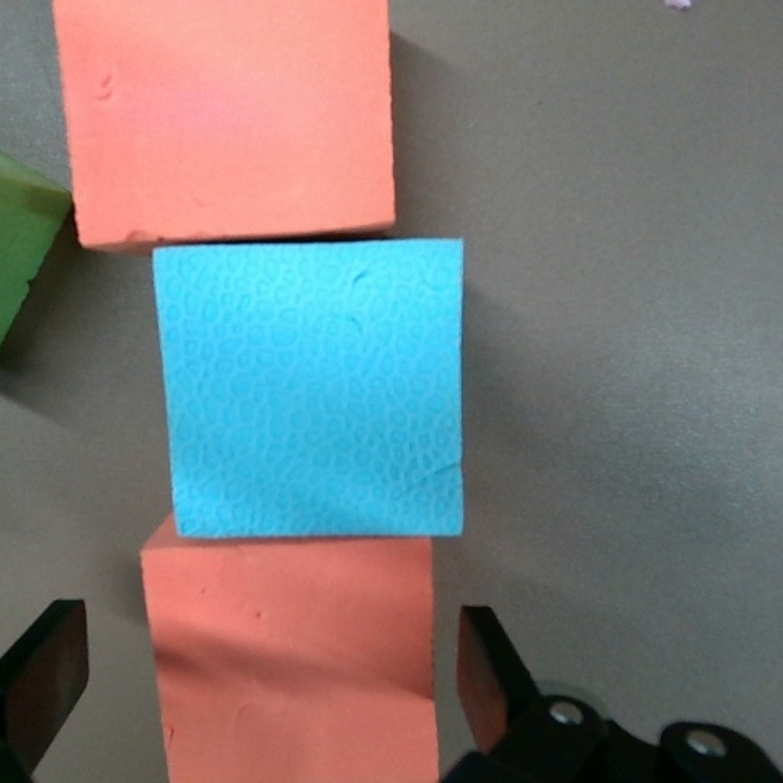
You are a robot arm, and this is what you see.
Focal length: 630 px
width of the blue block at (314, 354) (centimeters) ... 5.8
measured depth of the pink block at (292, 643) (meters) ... 0.135
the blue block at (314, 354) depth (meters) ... 0.124
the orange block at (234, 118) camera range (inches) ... 4.7
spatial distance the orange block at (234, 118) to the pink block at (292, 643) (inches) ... 4.2
